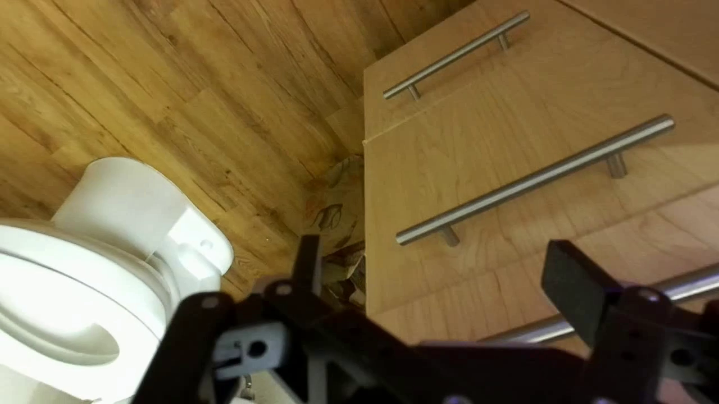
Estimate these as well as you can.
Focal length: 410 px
- At which pixel can you see a toilet, and how far away, in m? Not visible? Then just say "none".
= [84, 302], 0.75 m
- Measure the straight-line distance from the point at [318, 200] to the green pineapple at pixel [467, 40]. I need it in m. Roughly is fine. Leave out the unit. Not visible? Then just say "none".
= none
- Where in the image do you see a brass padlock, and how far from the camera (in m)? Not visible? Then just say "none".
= none
